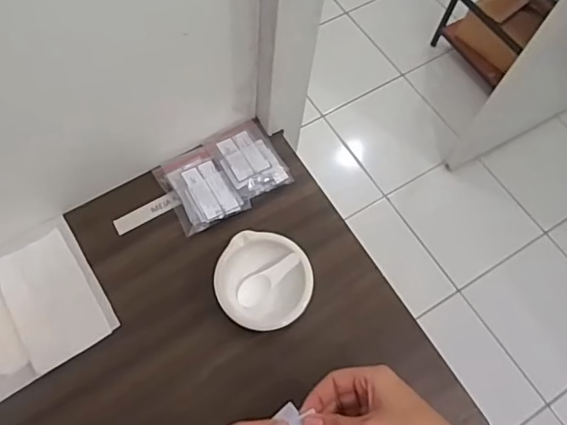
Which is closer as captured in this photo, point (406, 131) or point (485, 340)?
point (485, 340)

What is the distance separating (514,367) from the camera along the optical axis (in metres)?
1.363

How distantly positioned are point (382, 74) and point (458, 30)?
0.263 meters

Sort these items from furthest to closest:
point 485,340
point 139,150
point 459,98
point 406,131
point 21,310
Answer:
point 459,98 → point 406,131 → point 485,340 → point 139,150 → point 21,310

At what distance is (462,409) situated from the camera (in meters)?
0.556

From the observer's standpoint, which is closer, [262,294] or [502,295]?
[262,294]

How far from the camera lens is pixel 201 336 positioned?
567mm

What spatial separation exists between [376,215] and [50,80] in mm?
1096

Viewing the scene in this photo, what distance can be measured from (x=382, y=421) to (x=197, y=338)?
0.762 feet

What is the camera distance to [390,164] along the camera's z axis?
1.528 metres

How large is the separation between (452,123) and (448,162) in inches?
10.78

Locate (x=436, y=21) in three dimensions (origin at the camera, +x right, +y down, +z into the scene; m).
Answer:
(0.514, -0.644, 1.745)

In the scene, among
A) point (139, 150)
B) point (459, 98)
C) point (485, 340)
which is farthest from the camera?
point (459, 98)

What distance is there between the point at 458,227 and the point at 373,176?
268 mm

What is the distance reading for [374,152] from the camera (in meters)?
1.532

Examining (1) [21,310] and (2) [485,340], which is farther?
(2) [485,340]

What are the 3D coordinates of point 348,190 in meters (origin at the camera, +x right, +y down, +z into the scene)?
(0.192, -0.069, 1.581)

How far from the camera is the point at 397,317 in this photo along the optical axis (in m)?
0.579

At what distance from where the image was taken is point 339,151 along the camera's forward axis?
61.89 inches

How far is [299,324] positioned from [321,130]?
1.098 metres

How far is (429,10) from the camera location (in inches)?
70.67

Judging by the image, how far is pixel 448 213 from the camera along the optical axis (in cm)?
150.1

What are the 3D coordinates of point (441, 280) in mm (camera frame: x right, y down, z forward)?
(416, 175, 1439)
